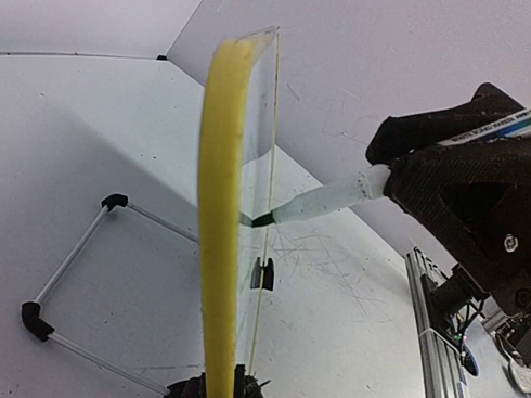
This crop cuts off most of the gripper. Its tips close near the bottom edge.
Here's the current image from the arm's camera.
[INFO] the marker at pixel (350, 191) offset from gripper (L/R): Right 3.8 cm.
[INFO] forward reach from the gripper tips to the marker at pixel (350, 191): 3.7 cm.
